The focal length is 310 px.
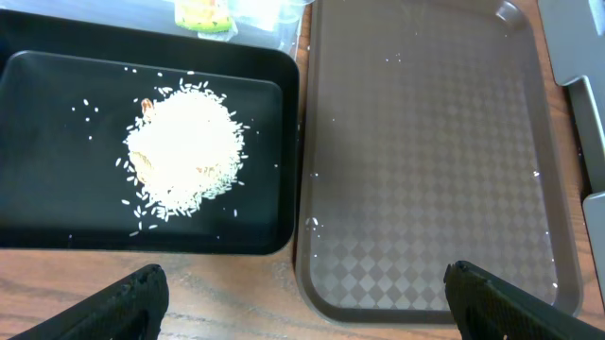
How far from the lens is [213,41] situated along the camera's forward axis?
10.70 inches

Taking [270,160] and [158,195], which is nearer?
[158,195]

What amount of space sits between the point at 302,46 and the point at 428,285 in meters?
0.280

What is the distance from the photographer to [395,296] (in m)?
0.285

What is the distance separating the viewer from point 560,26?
1.315 ft

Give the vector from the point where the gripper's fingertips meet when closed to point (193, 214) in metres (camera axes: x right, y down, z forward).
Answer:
(-0.096, 0.005, 0.173)

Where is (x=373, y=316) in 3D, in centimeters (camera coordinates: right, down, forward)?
(6.1, 12.9, 27.1)

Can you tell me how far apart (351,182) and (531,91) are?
27.8 cm

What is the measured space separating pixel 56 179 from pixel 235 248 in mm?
160

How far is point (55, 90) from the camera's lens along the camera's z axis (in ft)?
0.896

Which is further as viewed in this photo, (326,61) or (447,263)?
(326,61)

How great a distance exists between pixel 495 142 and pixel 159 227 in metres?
0.369

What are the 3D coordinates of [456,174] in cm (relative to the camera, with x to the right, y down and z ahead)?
(16.5, 0.4, 33.4)

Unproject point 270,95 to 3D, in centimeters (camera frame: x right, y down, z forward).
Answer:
(-3.5, -7.7, 31.5)

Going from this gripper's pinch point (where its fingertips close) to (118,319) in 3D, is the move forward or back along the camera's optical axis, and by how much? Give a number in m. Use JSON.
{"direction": "back", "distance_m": 0.023}

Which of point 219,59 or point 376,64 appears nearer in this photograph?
point 219,59

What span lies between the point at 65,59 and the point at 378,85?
0.312m

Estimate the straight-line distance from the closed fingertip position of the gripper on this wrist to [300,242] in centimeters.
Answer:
18.4

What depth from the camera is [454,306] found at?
93mm

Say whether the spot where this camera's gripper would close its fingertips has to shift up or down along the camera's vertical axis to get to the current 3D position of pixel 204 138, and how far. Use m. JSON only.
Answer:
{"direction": "up", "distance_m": 0.064}

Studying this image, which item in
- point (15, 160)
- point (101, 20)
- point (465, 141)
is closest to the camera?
point (15, 160)

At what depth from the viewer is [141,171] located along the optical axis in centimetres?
26.7

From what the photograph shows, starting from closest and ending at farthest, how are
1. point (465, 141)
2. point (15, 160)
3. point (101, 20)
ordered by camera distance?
point (15, 160)
point (101, 20)
point (465, 141)

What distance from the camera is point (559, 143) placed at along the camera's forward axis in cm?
37.6

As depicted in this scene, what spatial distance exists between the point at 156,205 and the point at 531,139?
42.2cm

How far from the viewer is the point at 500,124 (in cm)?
36.5

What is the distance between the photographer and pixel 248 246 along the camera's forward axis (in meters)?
0.270
